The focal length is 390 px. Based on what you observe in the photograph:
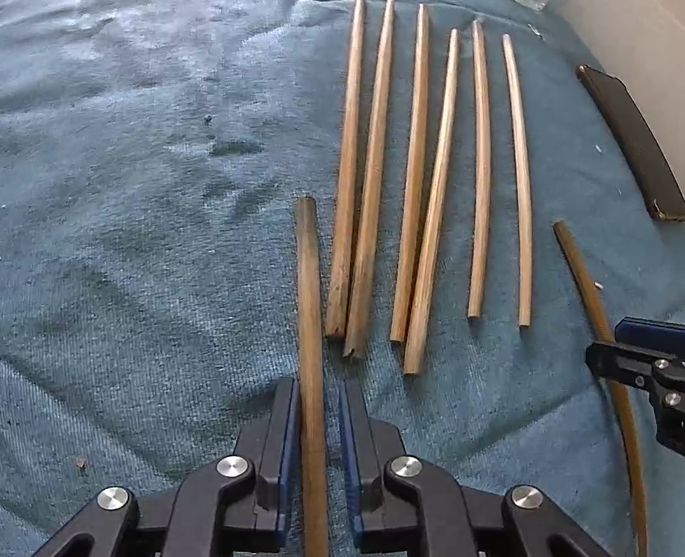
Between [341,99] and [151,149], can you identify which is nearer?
[151,149]

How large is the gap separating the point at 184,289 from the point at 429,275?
0.09 metres

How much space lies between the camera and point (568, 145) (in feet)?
0.73

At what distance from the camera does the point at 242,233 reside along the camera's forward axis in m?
0.14

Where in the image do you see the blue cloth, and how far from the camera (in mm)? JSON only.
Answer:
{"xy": [100, 149], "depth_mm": 132}

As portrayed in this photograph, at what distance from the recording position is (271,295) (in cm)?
13.4

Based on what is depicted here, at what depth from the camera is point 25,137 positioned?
4.84 inches

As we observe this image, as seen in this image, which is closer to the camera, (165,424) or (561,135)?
(165,424)

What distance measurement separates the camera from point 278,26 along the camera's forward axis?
0.18 m

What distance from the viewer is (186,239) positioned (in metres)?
0.13

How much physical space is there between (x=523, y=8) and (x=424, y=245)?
339mm

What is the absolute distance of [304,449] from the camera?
0.12 meters

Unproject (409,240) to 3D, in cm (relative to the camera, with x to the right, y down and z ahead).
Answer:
(2.7, -1.5, 15.4)

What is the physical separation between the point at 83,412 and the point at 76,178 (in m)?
0.09

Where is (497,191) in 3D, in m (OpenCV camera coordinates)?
(0.078, -0.044, 0.184)

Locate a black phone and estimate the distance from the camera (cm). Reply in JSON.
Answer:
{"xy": [635, 144], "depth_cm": 25.4}

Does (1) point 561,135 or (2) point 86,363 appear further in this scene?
(1) point 561,135

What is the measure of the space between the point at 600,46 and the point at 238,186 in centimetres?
55.8

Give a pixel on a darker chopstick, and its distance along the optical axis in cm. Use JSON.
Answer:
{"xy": [310, 309], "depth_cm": 13.3}

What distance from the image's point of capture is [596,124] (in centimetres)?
25.2
